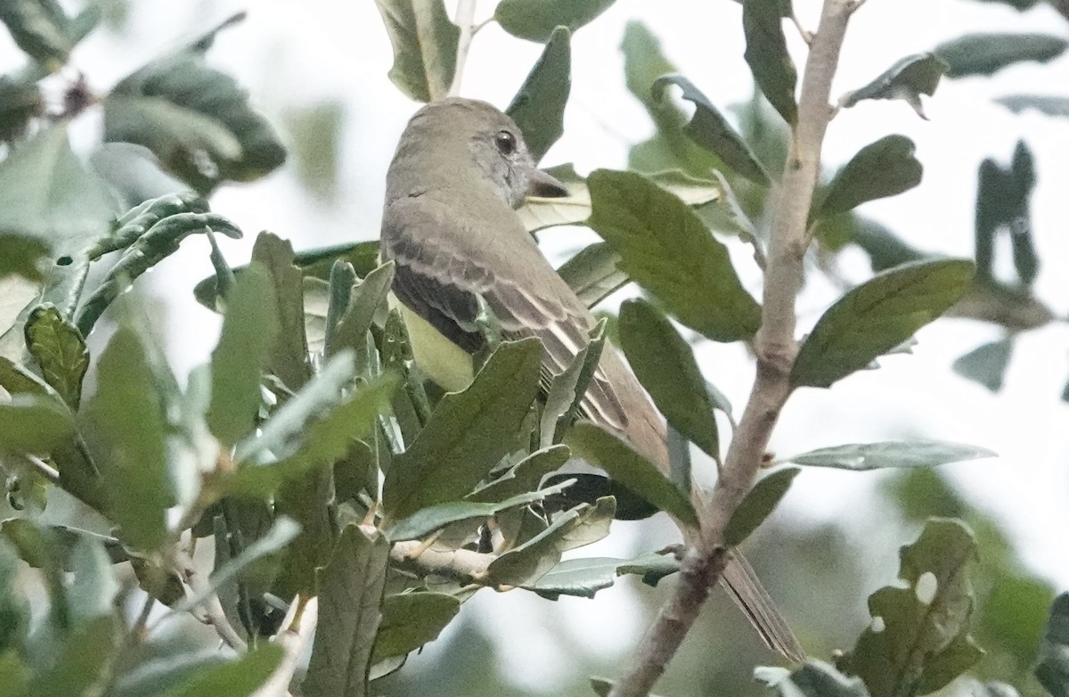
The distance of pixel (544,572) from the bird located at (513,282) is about 0.226 m.
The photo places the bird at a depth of 0.541 m.
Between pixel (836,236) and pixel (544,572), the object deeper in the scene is pixel (836,236).
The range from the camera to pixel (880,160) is 0.320 m.
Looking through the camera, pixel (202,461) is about 0.261 m away.
